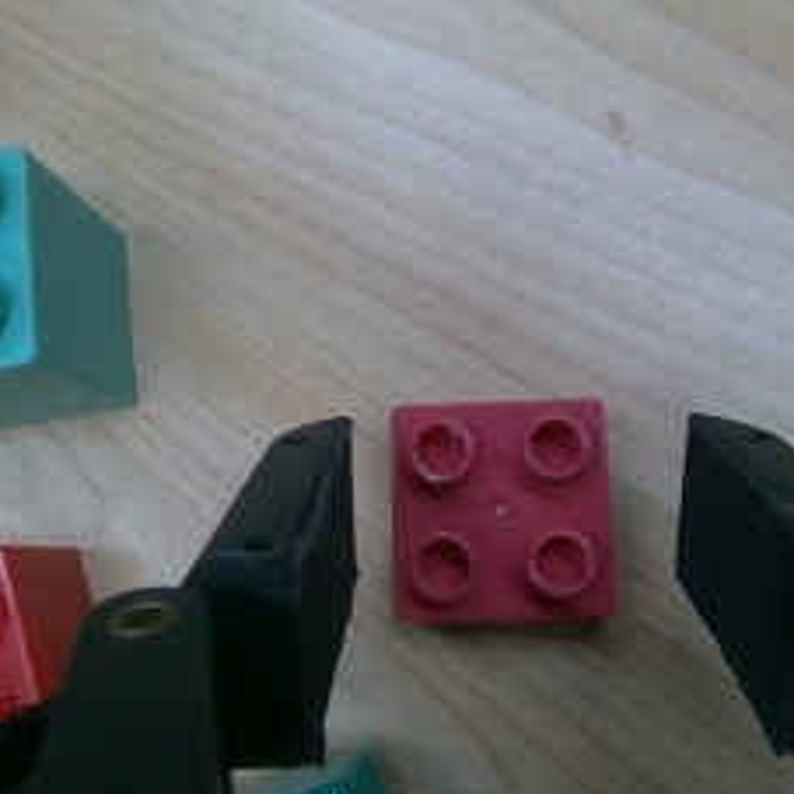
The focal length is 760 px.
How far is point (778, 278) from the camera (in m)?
0.123
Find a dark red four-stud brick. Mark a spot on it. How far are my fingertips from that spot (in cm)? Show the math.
Where the fingertips would meet: at (513, 464), depth ~ 11.2 cm
Dark red four-stud brick: at (508, 515), depth ~ 10.8 cm
Ahead = object depth - fingertip depth = 10.8 - 11.2 = -0.4 cm
Right of the fingertips ~ -0.1 cm
Down from the fingertips ~ 0.7 cm
Total distance = sqrt(ahead**2 + right**2 + down**2) = sqrt((-0.4)**2 + (-0.1)**2 + 0.7**2) = 0.8 cm
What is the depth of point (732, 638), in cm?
8.2
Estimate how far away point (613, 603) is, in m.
0.105
